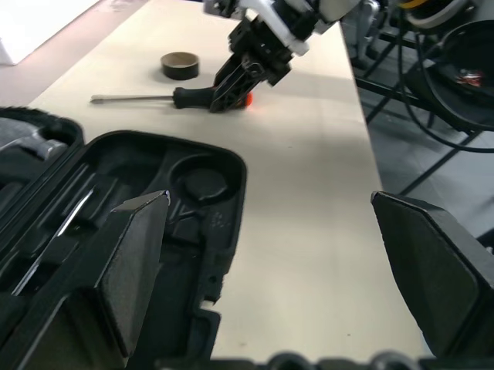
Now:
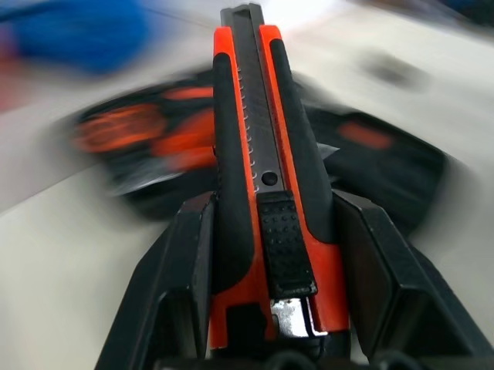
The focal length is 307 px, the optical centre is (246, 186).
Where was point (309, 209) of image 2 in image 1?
moved
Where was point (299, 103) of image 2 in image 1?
moved
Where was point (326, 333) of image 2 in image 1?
out of view
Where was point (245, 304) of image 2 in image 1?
moved
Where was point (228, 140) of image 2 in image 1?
moved
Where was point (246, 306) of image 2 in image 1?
moved
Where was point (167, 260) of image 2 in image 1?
on the gripper
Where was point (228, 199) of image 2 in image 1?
moved
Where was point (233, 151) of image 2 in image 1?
moved
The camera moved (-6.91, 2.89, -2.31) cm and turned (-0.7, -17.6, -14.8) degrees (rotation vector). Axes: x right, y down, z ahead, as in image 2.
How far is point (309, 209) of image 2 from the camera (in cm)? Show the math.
Match in image 1: it moved, so can't triangulate
Depth by eye ~ 8.5 cm
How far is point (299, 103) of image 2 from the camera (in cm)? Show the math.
Match in image 1: it moved, so can't triangulate
Depth by eye ~ 11.3 cm
